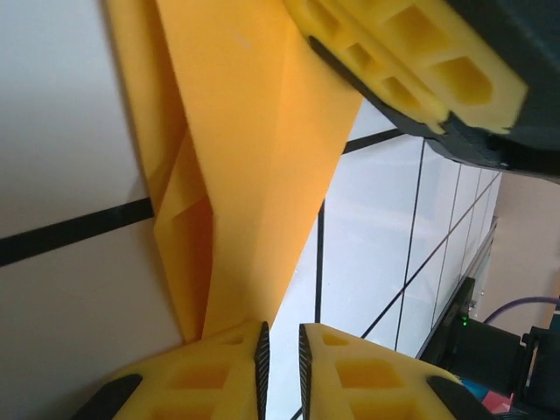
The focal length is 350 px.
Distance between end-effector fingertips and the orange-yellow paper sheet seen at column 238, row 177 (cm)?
4.6 centimeters.
